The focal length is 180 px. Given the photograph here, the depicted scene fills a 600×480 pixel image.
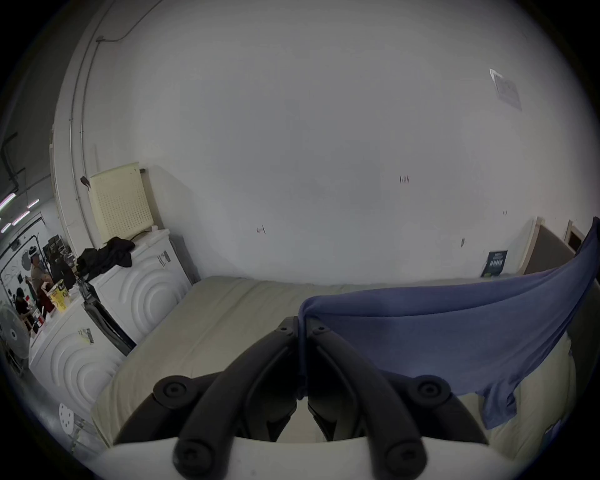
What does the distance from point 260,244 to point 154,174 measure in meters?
0.900

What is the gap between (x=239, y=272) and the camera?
3.368 feet

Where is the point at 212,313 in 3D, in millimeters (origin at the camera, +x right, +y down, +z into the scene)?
(-402, 334, 702)

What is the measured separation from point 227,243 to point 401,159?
0.936 meters

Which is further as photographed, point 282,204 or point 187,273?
point 187,273

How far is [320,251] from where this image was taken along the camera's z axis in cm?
81.3

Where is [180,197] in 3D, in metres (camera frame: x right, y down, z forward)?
(-0.716, -0.261, 0.890)

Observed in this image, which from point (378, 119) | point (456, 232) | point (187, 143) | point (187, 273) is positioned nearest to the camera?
point (378, 119)

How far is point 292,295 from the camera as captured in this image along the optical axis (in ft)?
2.570

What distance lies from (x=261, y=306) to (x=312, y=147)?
2.268 feet

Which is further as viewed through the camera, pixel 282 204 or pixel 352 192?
pixel 282 204

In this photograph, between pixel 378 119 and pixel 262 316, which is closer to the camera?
pixel 378 119

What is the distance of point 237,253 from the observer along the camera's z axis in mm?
964

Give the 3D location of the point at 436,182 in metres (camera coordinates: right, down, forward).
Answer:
(0.534, -0.230, 0.543)

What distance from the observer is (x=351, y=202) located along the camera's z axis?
0.678 meters

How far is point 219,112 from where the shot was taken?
2.032 ft

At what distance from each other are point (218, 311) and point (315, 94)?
3.237ft

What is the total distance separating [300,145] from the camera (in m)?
0.624

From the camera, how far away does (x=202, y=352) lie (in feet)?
1.688

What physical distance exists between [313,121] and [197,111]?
1.971 feet

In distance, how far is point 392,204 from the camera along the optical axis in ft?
2.087

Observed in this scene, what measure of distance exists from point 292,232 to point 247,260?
0.335 meters

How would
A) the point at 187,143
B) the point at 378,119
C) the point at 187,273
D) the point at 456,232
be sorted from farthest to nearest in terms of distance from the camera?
the point at 187,273, the point at 187,143, the point at 456,232, the point at 378,119
